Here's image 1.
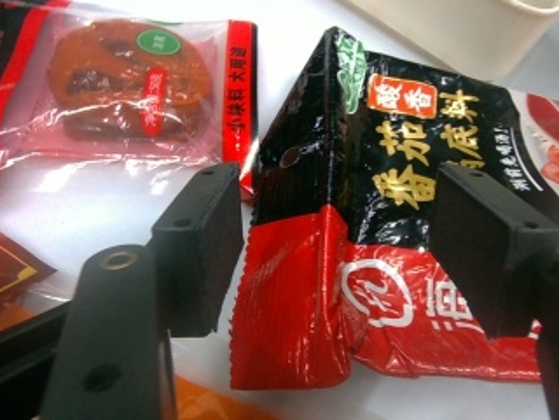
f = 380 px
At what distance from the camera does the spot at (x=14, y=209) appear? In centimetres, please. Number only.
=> 13.9
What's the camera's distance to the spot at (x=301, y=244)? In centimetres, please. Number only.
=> 11.6
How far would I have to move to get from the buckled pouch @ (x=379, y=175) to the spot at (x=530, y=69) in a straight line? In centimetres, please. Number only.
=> 17.7
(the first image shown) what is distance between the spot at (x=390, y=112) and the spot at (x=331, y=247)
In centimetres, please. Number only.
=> 8.7
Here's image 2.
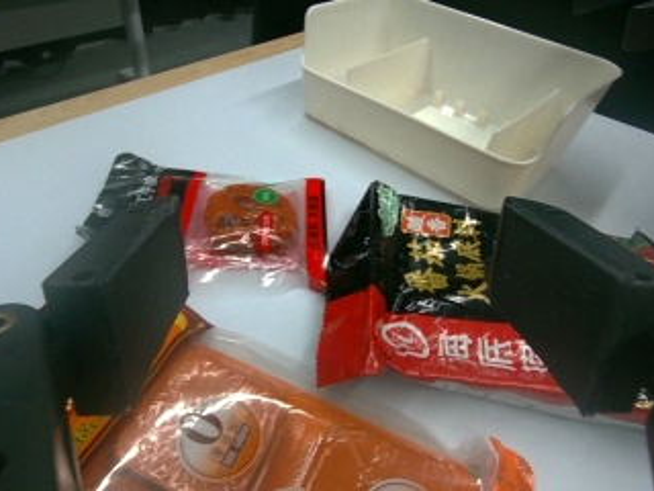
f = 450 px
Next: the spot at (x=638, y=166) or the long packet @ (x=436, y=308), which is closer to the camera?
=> long packet @ (x=436, y=308)
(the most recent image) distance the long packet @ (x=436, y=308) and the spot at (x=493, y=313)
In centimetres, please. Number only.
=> 3.0
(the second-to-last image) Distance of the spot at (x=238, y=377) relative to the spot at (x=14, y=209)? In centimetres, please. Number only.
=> 9.8
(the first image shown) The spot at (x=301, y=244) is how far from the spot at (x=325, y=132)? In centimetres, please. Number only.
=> 4.5
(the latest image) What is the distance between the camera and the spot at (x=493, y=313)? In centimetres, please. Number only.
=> 24.3
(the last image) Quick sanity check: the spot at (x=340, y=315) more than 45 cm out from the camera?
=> nope
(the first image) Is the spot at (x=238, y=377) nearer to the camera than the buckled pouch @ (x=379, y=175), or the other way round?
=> spot at (x=238, y=377)
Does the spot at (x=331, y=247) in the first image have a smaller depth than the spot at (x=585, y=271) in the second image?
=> nope
